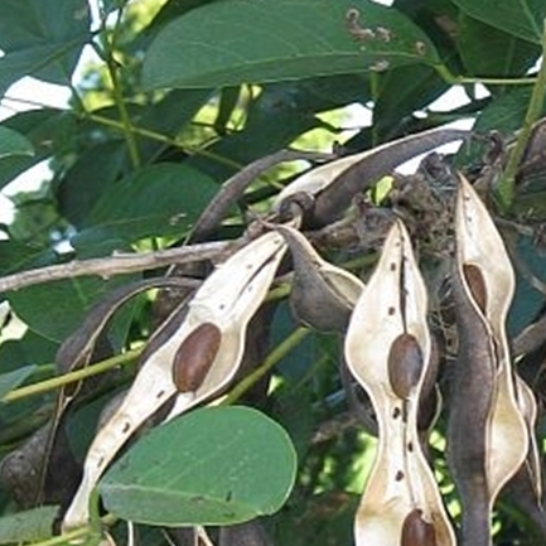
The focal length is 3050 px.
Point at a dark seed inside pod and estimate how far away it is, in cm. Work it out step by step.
Position in the image: (196, 357)
Edges: (178, 391), (213, 323)
Size in the image = √((213 - 178)² + (391 - 323)²) = 76 px
Real size ≈ 1.5 cm
Distance from the camera = focal length · real size / size in the image = 3050 · 1.5 / 76 = 60.2 cm
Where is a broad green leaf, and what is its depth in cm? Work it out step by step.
Position in the image: (283, 40)
Edges: (149, 51), (419, 30)
Size in the image = √((419 - 149)² + (51 - 30)²) = 271 px
Real size ≈ 6.3 cm
Distance from the camera = focal length · real size / size in the image = 3050 · 6.3 / 271 = 70.9 cm
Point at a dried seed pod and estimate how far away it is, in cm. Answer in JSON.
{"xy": [151, 396], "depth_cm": 58.2}
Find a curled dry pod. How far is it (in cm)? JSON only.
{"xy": [401, 460], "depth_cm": 57.8}
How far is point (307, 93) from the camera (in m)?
0.95
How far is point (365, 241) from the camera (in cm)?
60.4
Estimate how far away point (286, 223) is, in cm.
60.0
